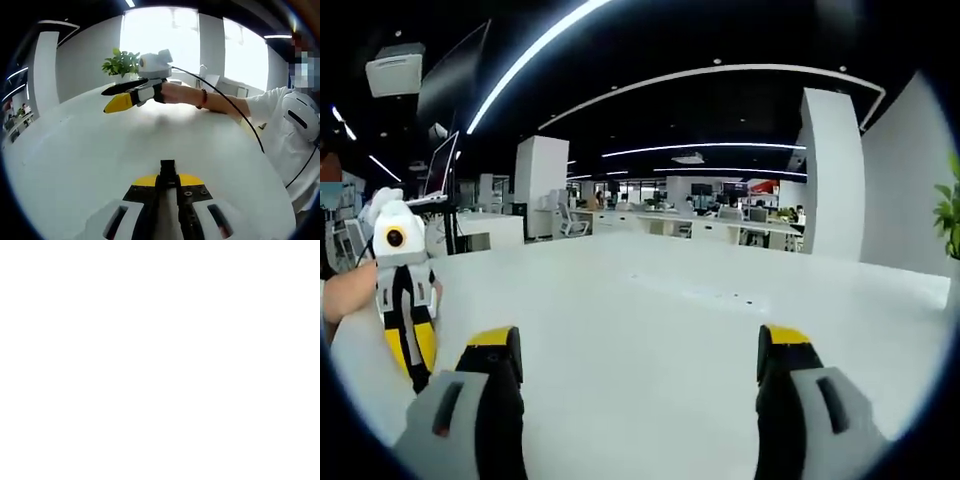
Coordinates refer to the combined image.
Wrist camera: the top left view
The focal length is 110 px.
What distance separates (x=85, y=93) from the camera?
81.3cm

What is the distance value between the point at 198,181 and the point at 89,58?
9.305 ft

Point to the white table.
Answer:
(75,160)

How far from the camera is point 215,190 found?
9.8 cm

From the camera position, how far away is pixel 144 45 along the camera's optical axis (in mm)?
1681

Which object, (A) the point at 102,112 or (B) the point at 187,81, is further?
(B) the point at 187,81

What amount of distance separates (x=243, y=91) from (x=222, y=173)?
2.653m

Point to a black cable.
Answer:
[235,107]

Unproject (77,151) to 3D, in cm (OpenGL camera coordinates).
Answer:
(-16.3, -5.0, -14.4)

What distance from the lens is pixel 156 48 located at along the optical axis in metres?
1.718

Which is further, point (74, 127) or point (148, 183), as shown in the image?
point (74, 127)

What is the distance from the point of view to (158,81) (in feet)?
0.647

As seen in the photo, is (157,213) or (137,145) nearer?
(157,213)

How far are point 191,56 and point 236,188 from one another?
2255mm

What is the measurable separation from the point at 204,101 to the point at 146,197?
0.275 metres

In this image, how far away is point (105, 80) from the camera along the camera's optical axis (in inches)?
75.21

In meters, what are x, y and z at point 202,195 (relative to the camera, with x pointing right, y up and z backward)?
(0.029, -0.053, -0.062)

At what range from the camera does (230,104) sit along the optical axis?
0.934 ft

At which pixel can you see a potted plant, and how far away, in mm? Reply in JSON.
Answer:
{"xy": [121, 62], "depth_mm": 647}

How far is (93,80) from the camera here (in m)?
1.870
